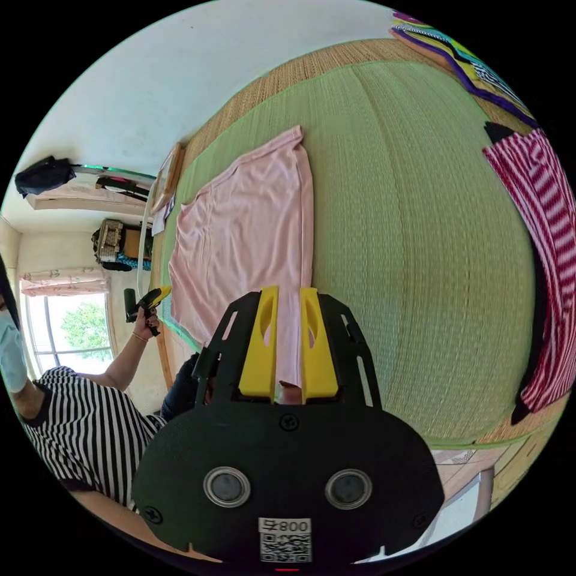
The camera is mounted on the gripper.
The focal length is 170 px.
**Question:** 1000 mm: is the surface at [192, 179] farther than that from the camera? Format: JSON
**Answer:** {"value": false}

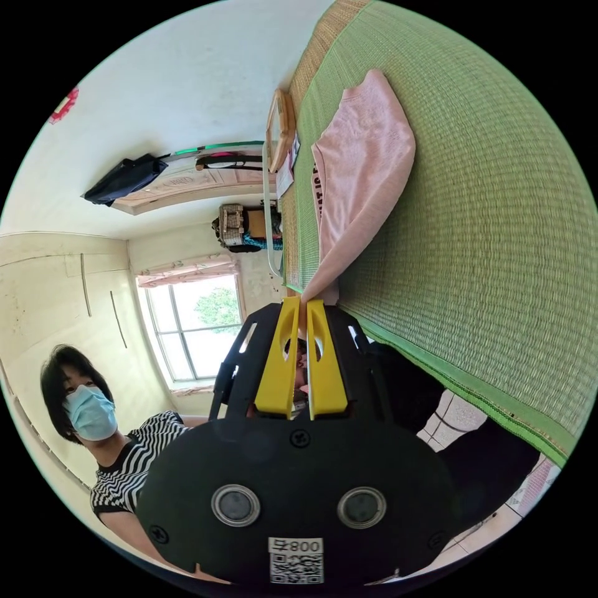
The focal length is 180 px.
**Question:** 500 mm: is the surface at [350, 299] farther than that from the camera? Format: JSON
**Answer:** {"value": false}

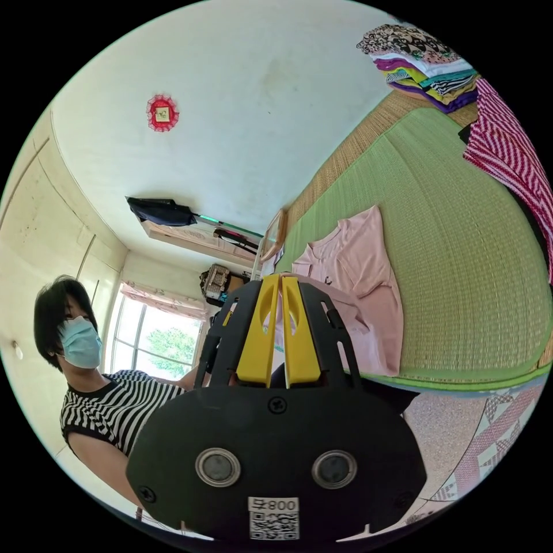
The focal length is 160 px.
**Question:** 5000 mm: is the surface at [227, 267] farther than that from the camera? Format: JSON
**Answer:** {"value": false}

